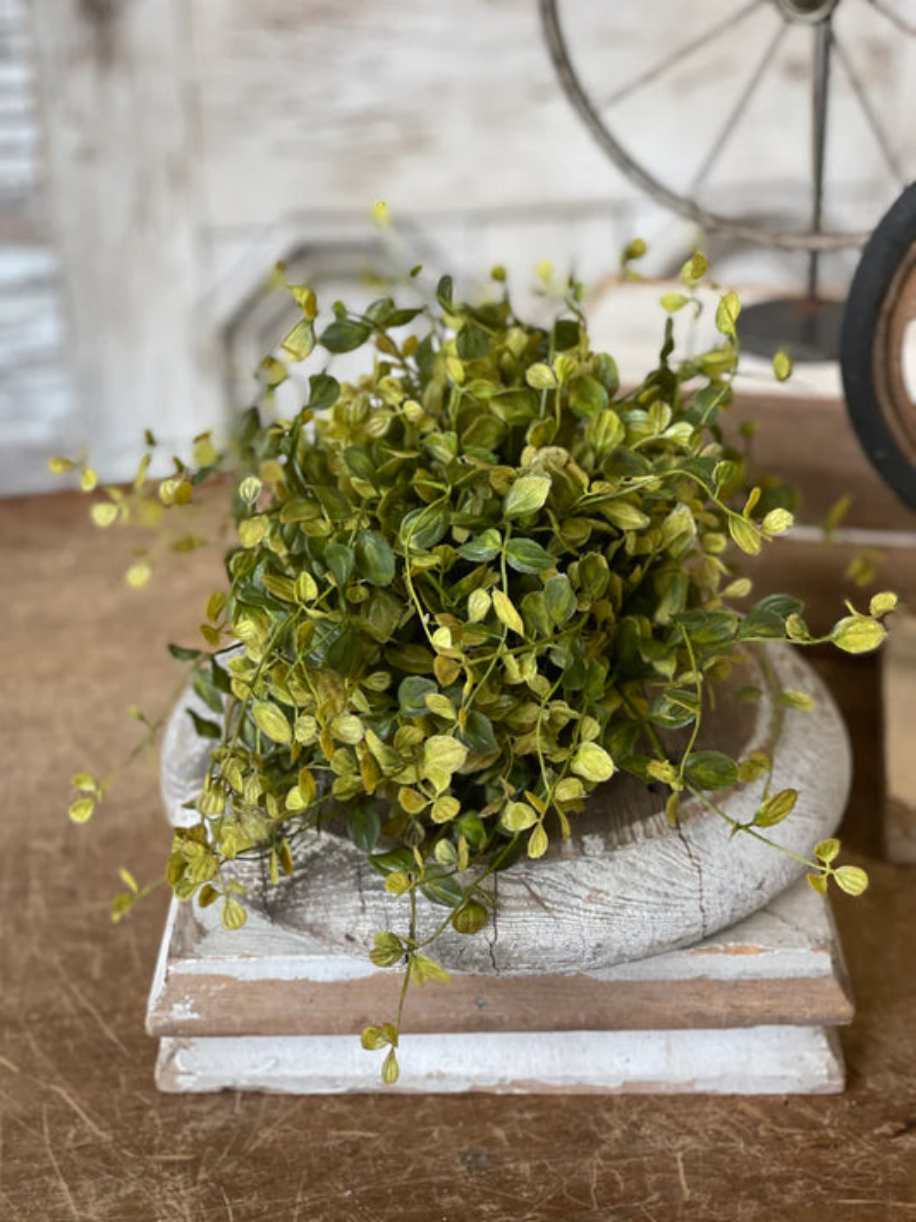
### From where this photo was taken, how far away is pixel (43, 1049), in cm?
68.2 centimeters

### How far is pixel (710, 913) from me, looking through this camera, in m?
0.631 meters

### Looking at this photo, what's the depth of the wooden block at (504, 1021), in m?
0.647 meters

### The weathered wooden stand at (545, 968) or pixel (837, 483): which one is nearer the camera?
the weathered wooden stand at (545, 968)

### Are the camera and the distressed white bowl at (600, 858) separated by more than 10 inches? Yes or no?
yes

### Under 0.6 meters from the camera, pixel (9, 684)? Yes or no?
no

